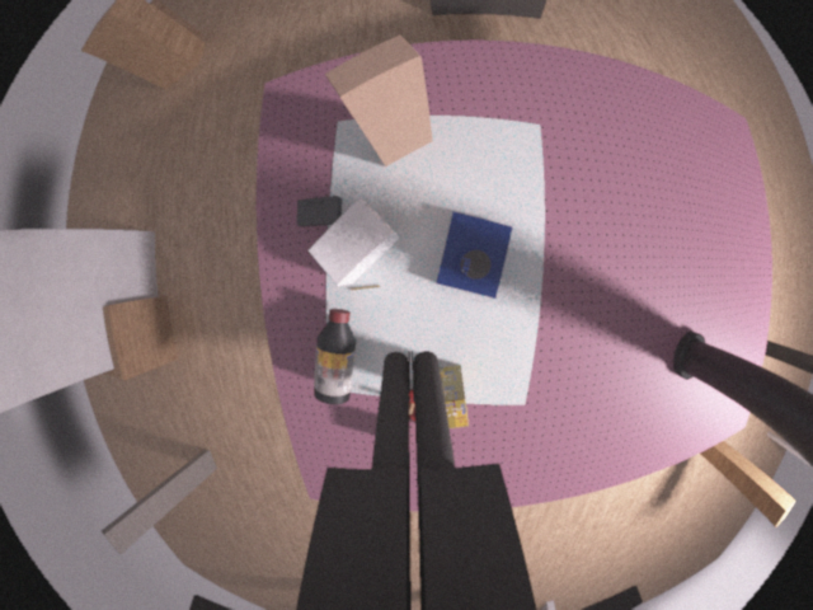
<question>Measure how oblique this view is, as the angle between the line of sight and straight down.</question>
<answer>~11 degrees</answer>
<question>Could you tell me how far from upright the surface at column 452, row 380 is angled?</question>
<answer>~0 degrees</answer>
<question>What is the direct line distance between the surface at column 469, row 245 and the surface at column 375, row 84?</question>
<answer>~22.8 centimeters</answer>
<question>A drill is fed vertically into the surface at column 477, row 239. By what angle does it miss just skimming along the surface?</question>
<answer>~90 degrees</answer>
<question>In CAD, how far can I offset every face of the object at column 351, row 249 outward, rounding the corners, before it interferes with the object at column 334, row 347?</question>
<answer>~3.8 centimeters</answer>
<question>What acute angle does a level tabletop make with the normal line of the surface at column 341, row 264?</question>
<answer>~90 degrees</answer>
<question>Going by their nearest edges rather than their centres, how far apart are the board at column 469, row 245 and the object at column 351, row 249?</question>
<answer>~6.3 centimeters</answer>
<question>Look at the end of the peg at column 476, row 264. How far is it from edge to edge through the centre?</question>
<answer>~3.6 centimeters</answer>
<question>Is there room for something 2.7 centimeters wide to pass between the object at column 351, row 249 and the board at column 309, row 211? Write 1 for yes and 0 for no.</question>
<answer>0</answer>
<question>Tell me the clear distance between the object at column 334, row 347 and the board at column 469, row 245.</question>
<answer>~12.3 centimeters</answer>
